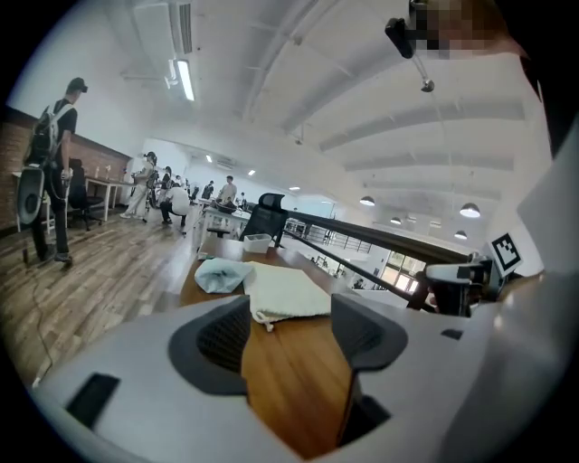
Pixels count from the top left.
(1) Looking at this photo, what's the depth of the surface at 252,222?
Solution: About 1.42 m
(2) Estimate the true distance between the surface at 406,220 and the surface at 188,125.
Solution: About 9.17 m
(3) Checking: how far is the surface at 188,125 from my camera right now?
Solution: About 2.76 m
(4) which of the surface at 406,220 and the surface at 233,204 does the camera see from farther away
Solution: The surface at 406,220
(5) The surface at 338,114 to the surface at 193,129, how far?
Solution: About 3.95 m
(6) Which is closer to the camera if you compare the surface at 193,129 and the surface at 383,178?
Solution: The surface at 193,129
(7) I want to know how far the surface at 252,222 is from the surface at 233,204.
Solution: About 0.80 m
